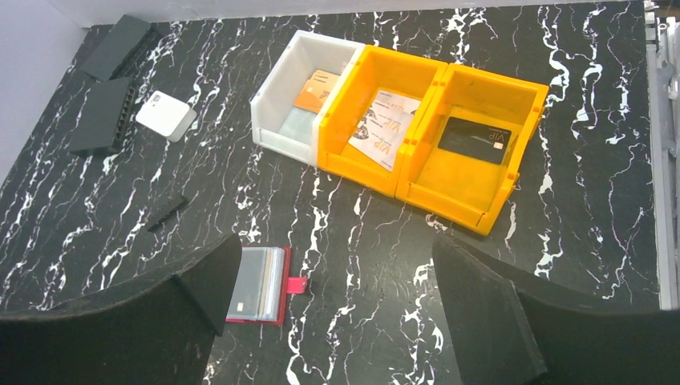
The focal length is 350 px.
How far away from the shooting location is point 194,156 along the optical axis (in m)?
0.600

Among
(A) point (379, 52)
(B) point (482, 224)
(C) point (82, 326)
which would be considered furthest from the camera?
(A) point (379, 52)

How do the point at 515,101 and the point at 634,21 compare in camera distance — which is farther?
the point at 634,21

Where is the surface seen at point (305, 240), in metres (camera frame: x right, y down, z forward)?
(-0.049, 0.062, 0.492)

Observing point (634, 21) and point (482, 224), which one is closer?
point (482, 224)

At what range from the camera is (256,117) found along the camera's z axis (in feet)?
1.679

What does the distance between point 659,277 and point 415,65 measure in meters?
0.370

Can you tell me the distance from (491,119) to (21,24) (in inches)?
38.50

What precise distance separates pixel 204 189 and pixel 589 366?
22.67 inches

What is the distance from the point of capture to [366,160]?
505mm

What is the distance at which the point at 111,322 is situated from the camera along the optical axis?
7.2cm

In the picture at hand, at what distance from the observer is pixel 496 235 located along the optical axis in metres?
0.428

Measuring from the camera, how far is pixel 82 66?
0.739 metres

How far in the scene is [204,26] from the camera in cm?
72.0

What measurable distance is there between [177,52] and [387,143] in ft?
1.657

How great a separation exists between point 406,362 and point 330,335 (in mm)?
97

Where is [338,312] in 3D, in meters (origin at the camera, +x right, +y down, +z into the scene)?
(-0.002, 0.149, 0.444)

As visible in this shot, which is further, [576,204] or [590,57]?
[590,57]

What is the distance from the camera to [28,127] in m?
0.750

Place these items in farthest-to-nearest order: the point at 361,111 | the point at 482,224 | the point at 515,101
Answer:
the point at 361,111 → the point at 515,101 → the point at 482,224

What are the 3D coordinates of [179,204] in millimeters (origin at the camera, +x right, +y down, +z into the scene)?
(-264, 14, 566)

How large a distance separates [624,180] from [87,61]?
0.982 meters

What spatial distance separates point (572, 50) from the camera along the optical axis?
49.0 cm
